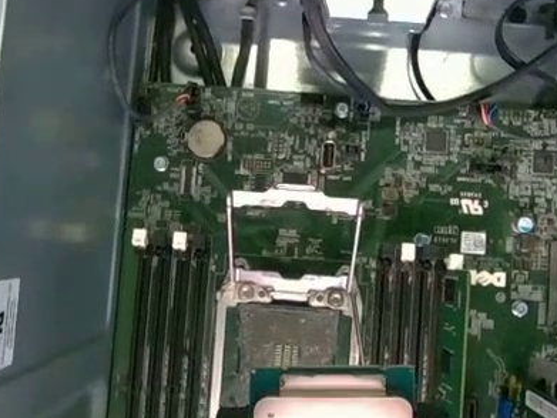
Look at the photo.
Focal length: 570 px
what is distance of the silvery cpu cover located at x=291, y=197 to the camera around 25.1 centimetres
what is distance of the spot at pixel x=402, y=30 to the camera around 23.1 centimetres
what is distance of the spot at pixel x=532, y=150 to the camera around 29.7 centimetres
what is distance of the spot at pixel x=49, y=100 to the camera around 21.3 centimetres
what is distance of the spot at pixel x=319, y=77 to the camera around 31.9 centimetres
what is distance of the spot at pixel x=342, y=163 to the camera around 30.1 centimetres
